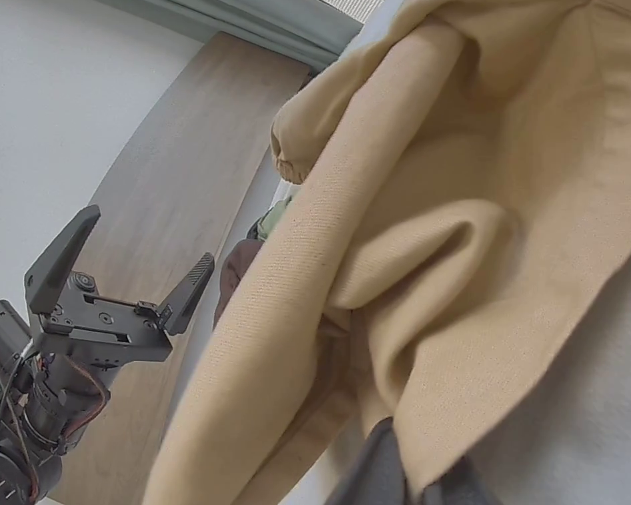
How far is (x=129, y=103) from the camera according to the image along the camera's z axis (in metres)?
1.081

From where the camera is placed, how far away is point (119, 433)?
0.752m

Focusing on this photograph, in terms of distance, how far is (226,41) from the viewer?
1.221 meters

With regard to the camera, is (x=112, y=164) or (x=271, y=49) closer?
(x=112, y=164)

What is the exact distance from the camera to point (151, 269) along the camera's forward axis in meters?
0.912

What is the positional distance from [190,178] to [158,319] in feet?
2.753

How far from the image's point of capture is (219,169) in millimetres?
1056

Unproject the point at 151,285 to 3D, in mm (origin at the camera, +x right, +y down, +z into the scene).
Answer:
(-430, 85, 900)

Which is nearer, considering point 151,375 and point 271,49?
point 151,375

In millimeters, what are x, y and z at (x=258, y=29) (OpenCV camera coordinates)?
(-244, -793, 1142)

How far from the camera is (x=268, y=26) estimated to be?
44.65 inches

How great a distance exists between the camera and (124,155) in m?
0.997

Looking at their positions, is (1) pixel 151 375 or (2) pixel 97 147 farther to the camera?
(2) pixel 97 147

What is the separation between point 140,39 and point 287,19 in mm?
584

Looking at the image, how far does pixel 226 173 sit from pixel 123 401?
67.7 cm

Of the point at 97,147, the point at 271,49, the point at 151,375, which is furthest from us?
the point at 271,49

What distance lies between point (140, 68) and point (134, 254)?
2.307 ft

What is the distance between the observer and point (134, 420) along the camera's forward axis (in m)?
0.771

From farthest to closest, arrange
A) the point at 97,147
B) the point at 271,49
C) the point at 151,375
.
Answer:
the point at 271,49, the point at 97,147, the point at 151,375

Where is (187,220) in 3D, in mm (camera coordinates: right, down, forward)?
(-363, -86, 978)

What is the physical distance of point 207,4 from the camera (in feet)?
3.560

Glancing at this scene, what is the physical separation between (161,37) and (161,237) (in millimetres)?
845

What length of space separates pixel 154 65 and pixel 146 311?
122.9 centimetres
